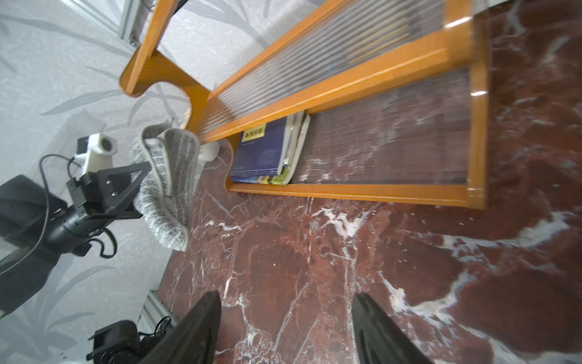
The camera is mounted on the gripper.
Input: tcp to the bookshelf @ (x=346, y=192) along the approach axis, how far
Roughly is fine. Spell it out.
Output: One hundred eighty-nine millimetres
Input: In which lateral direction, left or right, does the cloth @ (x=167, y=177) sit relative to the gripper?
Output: Left
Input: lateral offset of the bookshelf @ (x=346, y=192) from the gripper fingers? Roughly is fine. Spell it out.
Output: Right by eighty-five millimetres
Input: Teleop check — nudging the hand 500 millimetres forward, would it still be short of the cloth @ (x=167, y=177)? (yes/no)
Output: No
